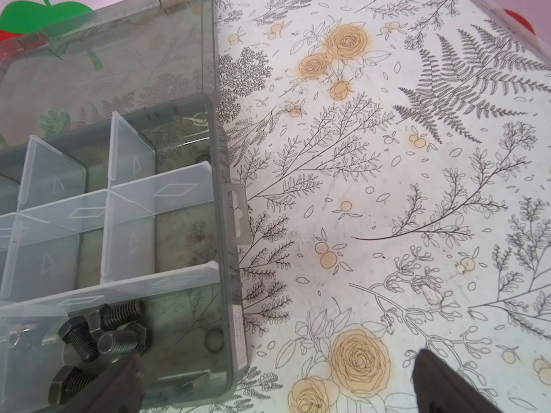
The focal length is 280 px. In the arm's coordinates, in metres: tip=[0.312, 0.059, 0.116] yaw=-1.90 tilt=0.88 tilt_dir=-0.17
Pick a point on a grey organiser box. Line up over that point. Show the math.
Grey organiser box: at (70, 204)
Where the gripper would land: (308, 354)
Offset right in the image: about -0.167 m
Offset up in the image: about 0.092 m
Image right, in the arm's axes = (cos(yaw), sin(yaw)) = (cos(-1.90), sin(-1.90)) = (-0.323, -0.946)
Image up, in the arm's axes = (-sin(yaw), cos(yaw)) = (0.946, -0.323)
Move = offset right * image right + offset up * image up = -0.167 * (-0.323, -0.946) + 0.092 * (0.946, -0.323) = (0.141, 0.128) m
New position = tip + move = (0.312, 0.059) + (0.141, 0.128) = (0.453, 0.187) m
Distance to move = sqrt(0.141^2 + 0.128^2) = 0.190 m
Lined up before the move (within 0.02 m)? 0.190 >= 0.02, so no
